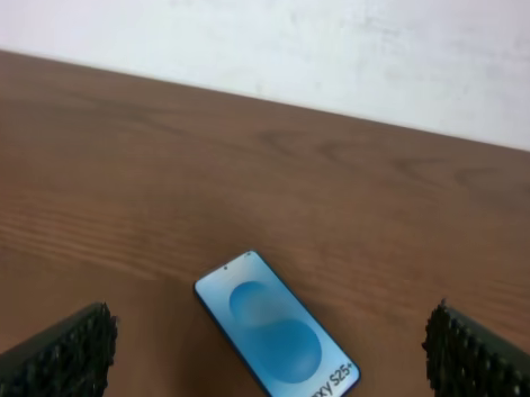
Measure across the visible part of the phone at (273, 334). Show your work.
True size ≈ 7.1 cm
Edge pixels: (244, 360), (304, 308)
Apparent size = √((304 − 244)² + (360 − 308)²) = 79 px
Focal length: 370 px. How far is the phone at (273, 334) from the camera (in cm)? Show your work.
Depth = focal length × true size ÷ apparent size = 370 × 7.1 ÷ 79 = 33.3 cm
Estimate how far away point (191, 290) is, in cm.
34.4
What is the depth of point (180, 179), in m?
0.441
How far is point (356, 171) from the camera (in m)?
0.496
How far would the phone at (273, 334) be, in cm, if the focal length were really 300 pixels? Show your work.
Depth = focal length × true size ÷ apparent size = 300 × 7.1 ÷ 79 = 27.0 cm
